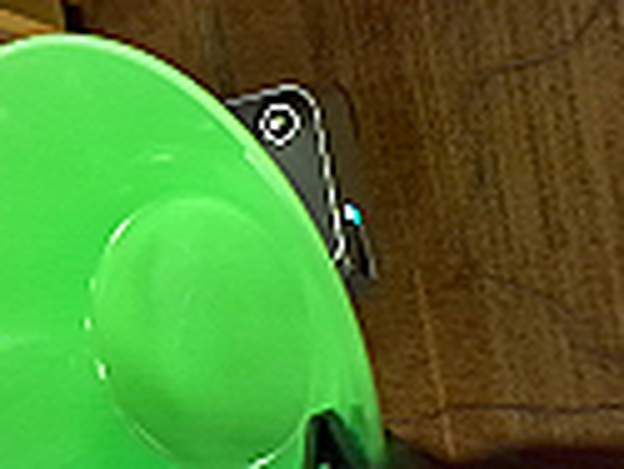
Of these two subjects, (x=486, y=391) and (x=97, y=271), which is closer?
(x=97, y=271)

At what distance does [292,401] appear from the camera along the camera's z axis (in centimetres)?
15.5

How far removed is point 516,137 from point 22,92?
0.83 m

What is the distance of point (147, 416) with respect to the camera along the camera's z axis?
0.18 metres

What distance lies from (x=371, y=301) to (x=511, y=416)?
0.34 metres

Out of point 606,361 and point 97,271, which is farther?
point 606,361

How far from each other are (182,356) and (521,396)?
2.891 feet

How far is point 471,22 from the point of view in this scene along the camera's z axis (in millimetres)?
813

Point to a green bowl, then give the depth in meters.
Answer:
(117, 271), 0.177 meters

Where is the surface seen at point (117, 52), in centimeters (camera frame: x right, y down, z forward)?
(-5.3, -4.9, 11.8)

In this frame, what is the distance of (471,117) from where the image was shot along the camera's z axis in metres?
0.83

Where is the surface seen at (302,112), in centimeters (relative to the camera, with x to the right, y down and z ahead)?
(-1.5, -17.3, 63.9)

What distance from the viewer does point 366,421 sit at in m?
0.11

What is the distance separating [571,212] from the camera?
81.3 centimetres

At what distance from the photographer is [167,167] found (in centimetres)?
15.4

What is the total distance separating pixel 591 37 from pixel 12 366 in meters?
0.91

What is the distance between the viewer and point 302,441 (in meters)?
0.15
